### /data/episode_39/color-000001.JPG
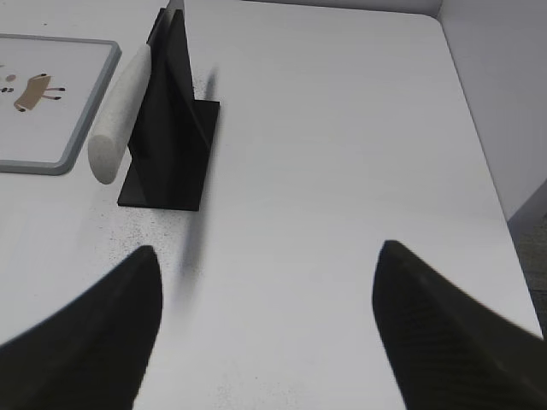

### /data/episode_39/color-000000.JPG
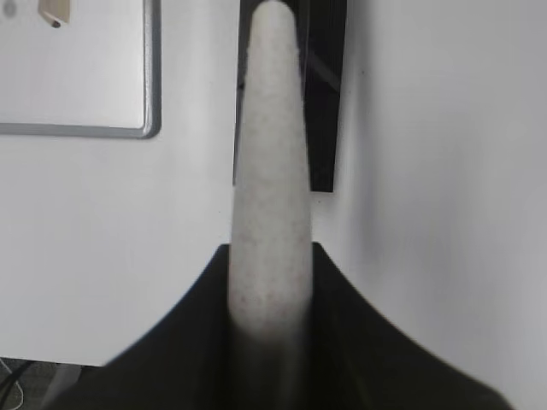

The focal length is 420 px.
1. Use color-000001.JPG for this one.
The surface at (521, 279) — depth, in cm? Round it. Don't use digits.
Thirty-eight centimetres.
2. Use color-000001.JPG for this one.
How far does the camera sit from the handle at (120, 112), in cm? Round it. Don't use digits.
Twenty-eight centimetres.
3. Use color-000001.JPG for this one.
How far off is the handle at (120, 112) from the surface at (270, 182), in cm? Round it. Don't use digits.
Nineteen centimetres.
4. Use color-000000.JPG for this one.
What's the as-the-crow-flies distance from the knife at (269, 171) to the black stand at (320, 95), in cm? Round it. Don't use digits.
Twenty-four centimetres.
